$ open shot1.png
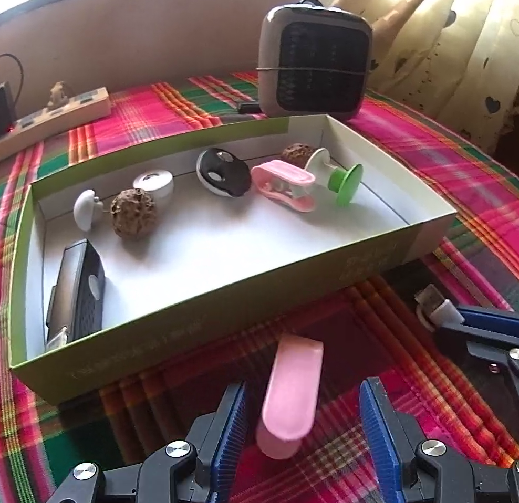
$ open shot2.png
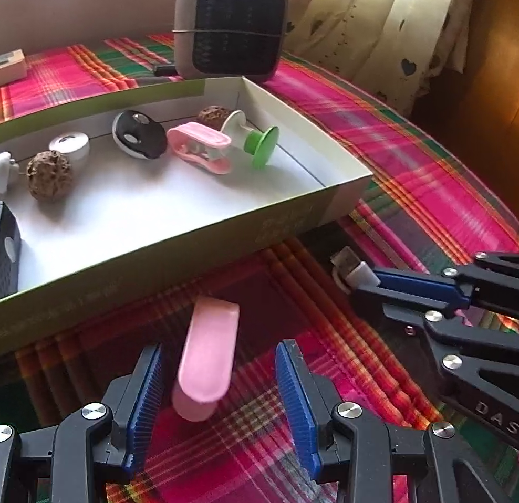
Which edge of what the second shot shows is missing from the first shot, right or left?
right
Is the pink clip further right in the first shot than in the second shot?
yes
